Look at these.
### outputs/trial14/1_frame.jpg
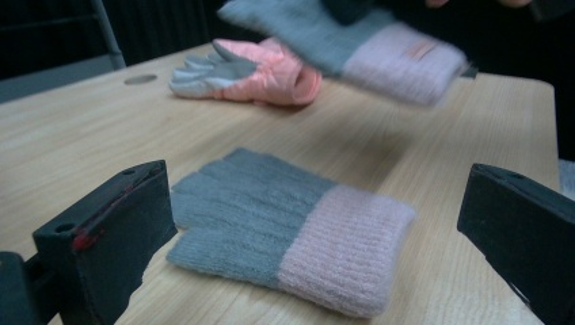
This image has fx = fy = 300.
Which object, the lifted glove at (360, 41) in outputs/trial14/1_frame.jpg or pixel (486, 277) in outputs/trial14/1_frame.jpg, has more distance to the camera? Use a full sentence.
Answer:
Of the lifted glove at (360, 41) in outputs/trial14/1_frame.jpg and pixel (486, 277) in outputs/trial14/1_frame.jpg, the one sitting further away is the lifted glove at (360, 41) in outputs/trial14/1_frame.jpg.
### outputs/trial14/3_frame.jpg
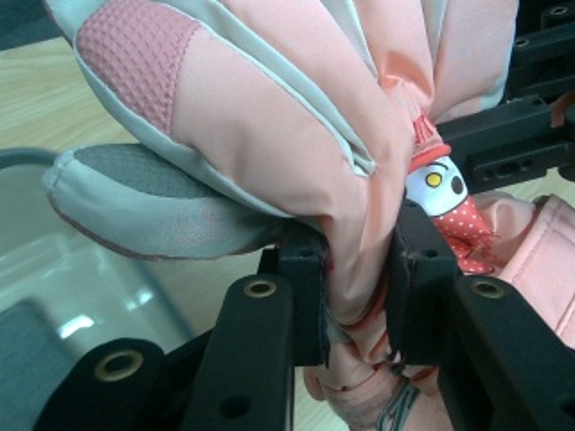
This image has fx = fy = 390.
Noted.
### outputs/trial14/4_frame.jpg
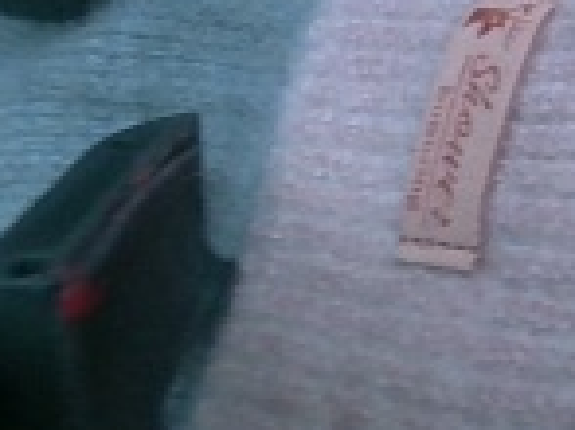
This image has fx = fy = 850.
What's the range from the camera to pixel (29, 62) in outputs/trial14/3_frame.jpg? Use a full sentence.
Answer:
Relative to the camera, pixel (29, 62) in outputs/trial14/3_frame.jpg sits at a depth of 38 cm.
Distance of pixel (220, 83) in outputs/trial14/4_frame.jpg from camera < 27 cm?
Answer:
Yes
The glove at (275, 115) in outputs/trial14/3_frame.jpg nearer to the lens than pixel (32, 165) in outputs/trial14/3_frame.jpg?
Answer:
Yes
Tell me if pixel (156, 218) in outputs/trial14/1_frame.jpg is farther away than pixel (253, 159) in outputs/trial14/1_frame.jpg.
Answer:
No
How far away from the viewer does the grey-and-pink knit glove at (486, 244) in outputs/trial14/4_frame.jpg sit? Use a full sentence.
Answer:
The camera sees the grey-and-pink knit glove at (486, 244) in outputs/trial14/4_frame.jpg at a depth of 9 cm.
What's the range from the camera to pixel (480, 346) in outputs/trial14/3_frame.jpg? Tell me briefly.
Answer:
The depth of pixel (480, 346) in outputs/trial14/3_frame.jpg is 6 cm.
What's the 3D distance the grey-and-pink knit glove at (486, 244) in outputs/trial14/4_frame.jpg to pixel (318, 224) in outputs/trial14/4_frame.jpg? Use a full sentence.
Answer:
The distance of the grey-and-pink knit glove at (486, 244) in outputs/trial14/4_frame.jpg from pixel (318, 224) in outputs/trial14/4_frame.jpg is about 2 cm.
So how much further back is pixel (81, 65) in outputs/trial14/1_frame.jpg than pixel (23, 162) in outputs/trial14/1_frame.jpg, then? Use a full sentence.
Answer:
The depth gap between pixel (23, 162) in outputs/trial14/1_frame.jpg and the farther pixel (81, 65) in outputs/trial14/1_frame.jpg is 117 cm.
